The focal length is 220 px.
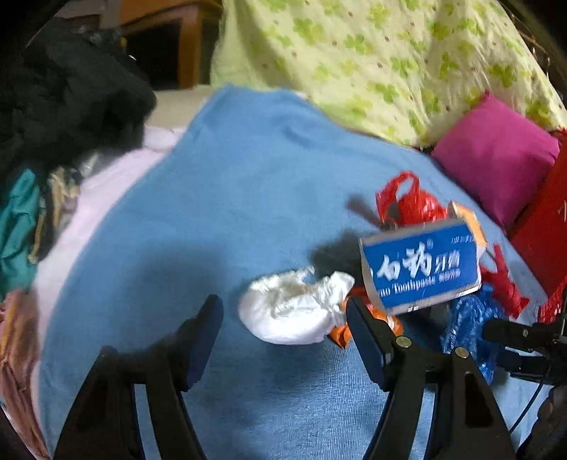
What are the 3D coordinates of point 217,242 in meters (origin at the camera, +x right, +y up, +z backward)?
(-0.064, -0.001, -0.204)

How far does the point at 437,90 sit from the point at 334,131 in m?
0.580

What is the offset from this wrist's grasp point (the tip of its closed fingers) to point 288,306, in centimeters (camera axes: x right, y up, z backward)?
(0.4, -0.8, -1.0)

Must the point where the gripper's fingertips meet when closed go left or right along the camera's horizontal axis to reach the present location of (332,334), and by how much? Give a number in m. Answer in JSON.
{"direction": "right", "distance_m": 0.037}

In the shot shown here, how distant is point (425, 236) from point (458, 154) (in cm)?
54.9

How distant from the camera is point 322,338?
0.482 ft

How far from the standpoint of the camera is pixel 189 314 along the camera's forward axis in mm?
151

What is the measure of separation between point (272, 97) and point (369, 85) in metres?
0.466

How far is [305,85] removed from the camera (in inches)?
22.96

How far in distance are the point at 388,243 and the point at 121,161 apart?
1.581ft

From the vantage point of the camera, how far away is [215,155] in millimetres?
332

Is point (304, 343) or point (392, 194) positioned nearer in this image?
point (304, 343)

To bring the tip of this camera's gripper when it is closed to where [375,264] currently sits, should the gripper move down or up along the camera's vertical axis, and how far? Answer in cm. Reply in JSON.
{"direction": "up", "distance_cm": 2.0}

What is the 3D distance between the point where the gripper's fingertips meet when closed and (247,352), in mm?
51

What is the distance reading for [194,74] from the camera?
55.8cm

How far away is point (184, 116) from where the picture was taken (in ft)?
1.401

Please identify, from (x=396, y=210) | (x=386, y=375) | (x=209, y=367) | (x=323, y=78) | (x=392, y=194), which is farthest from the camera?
(x=323, y=78)

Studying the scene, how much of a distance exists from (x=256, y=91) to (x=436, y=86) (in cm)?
71.0

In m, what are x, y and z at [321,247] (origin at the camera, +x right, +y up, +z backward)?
(0.039, -0.006, -0.218)

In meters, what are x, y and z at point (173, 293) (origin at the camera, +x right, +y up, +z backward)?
(-0.091, -0.042, -0.160)

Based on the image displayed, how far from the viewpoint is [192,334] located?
7.8 centimetres

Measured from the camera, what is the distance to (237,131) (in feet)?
1.295

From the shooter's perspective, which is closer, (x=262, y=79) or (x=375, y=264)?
(x=375, y=264)

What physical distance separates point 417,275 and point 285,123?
1.409 feet

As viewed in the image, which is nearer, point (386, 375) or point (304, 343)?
point (386, 375)

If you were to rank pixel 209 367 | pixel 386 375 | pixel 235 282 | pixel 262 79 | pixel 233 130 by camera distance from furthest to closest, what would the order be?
pixel 262 79, pixel 233 130, pixel 235 282, pixel 209 367, pixel 386 375

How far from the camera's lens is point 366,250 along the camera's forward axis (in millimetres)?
136
